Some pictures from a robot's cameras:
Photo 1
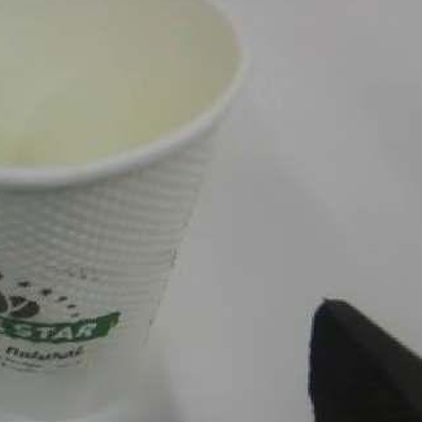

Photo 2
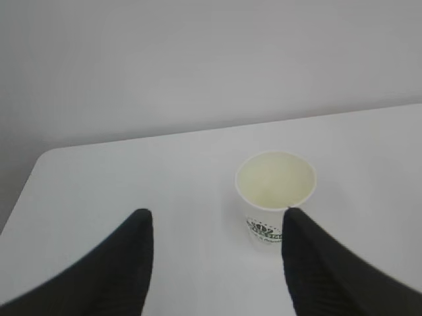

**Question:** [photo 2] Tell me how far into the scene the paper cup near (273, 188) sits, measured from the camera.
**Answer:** About 43.2 centimeters.

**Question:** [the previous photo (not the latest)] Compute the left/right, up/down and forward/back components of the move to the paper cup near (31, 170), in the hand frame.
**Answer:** Left: 1.9 centimeters, up: 3.4 centimeters, forward: 0.4 centimeters.

